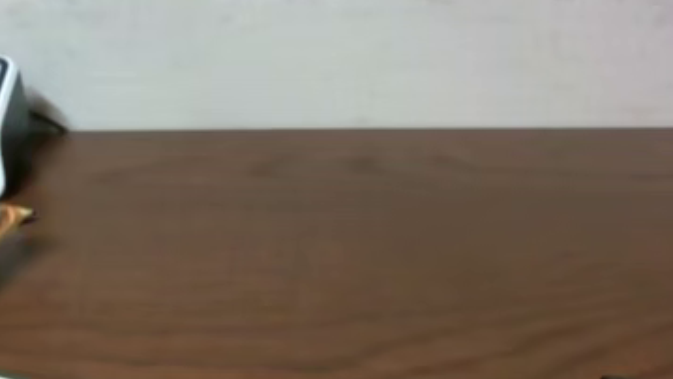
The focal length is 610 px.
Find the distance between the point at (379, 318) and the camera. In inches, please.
14.4
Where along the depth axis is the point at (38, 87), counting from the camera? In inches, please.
22.2
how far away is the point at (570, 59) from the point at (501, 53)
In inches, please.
2.7
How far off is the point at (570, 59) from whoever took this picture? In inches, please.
24.0
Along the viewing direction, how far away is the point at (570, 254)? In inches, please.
17.2
